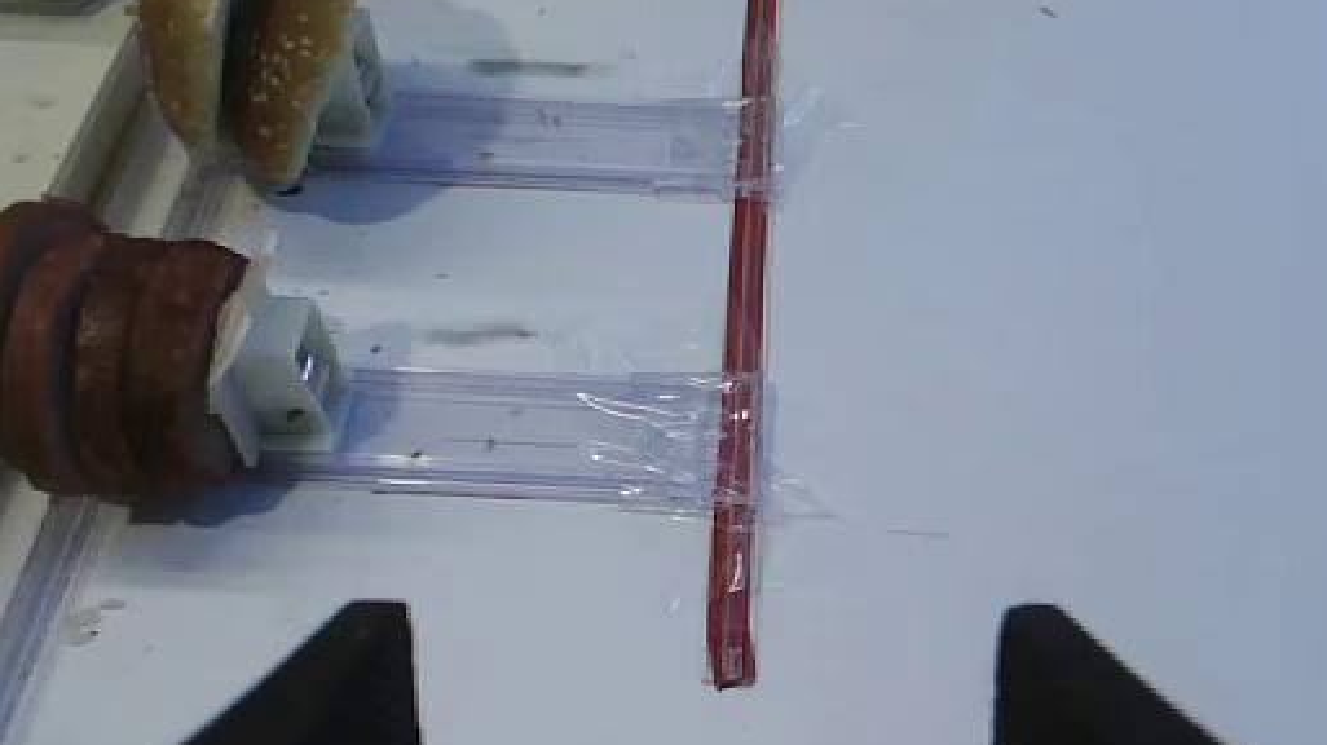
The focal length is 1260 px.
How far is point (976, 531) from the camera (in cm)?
32.0
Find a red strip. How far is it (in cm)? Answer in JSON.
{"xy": [751, 265], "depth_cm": 37.1}
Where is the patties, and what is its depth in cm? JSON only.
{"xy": [94, 353], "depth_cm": 28.0}
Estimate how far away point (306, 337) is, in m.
0.306
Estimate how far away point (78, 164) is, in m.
0.362
